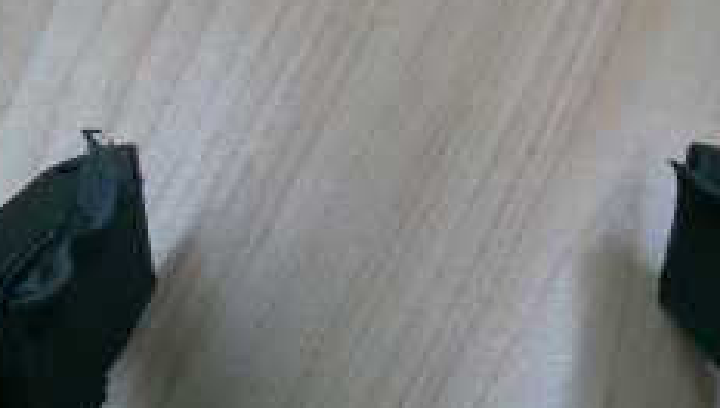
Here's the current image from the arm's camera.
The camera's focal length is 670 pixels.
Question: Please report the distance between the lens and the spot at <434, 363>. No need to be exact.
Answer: The spot at <434, 363> sits about 10 centimeters away.

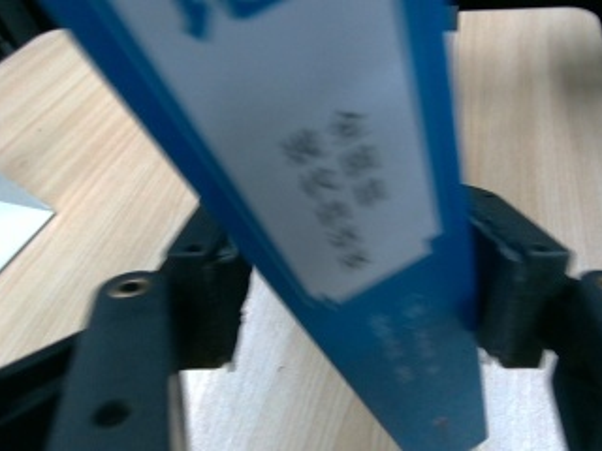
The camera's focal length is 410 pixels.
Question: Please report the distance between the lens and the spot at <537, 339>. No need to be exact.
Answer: The spot at <537, 339> sits about 8 centimeters away.

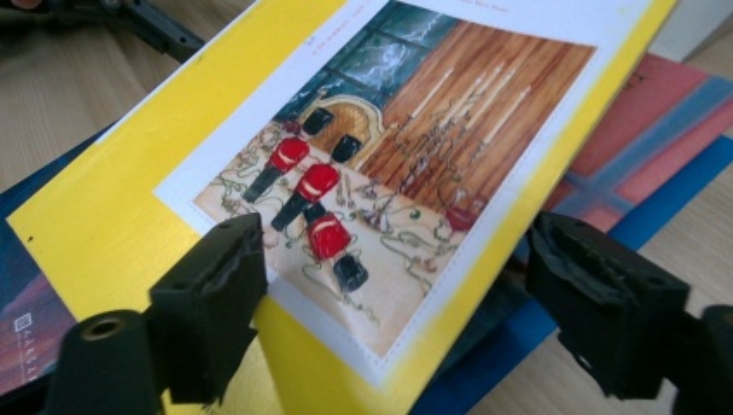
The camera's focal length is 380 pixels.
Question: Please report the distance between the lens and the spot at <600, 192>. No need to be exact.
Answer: The spot at <600, 192> sits about 11 centimeters away.

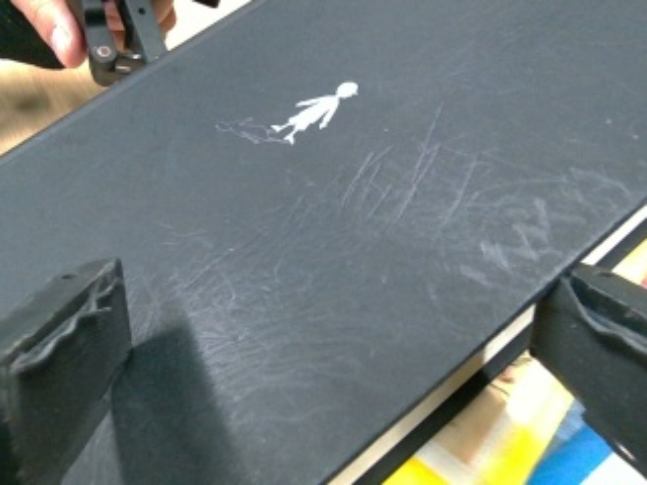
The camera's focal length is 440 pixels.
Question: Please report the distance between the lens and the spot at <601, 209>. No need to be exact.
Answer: The spot at <601, 209> sits about 9 centimeters away.

